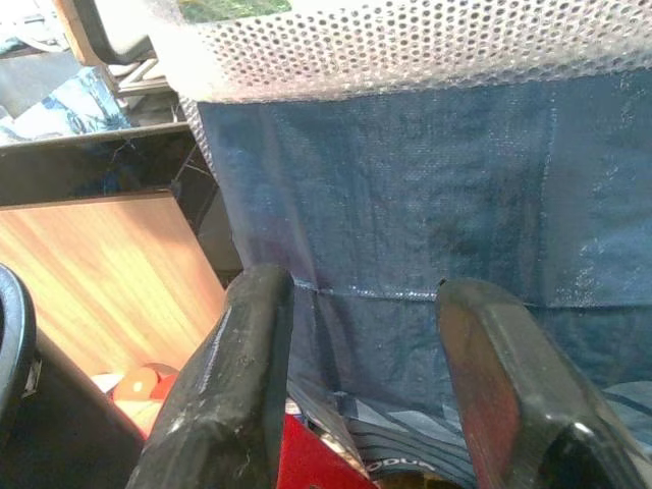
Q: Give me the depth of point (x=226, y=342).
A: Somewhere near 2.6 inches.
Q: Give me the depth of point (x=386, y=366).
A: Somewhere near 18.2 inches.
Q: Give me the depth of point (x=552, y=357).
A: Somewhere near 2.5 inches.
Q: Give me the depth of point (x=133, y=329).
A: Somewhere near 31.9 inches.
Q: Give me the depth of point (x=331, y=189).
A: Somewhere near 14.0 inches.
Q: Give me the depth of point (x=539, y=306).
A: Somewhere near 14.6 inches.
